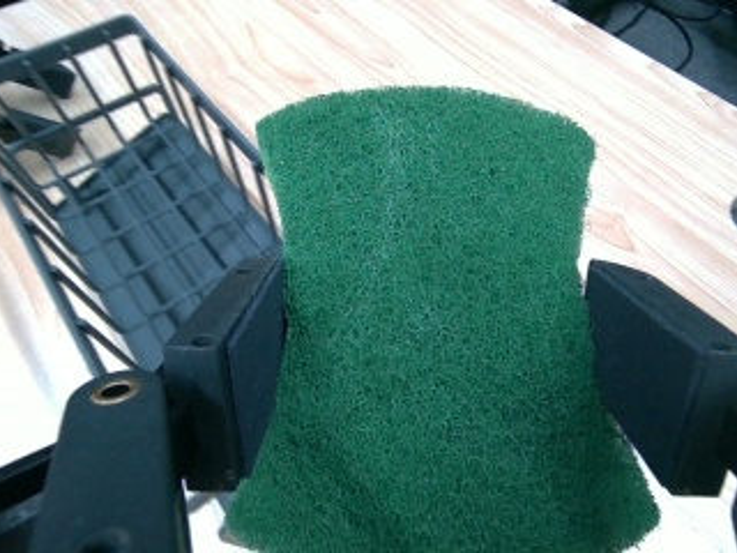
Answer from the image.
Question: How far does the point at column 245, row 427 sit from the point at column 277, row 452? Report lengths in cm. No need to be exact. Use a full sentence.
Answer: As the crow flies, the point at column 277, row 452 to the point at column 245, row 427 is 2 centimetres.

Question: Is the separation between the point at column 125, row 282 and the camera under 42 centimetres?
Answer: yes

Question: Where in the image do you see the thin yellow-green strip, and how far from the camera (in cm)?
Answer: I can't find the thin yellow-green strip in this picture.

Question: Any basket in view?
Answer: yes

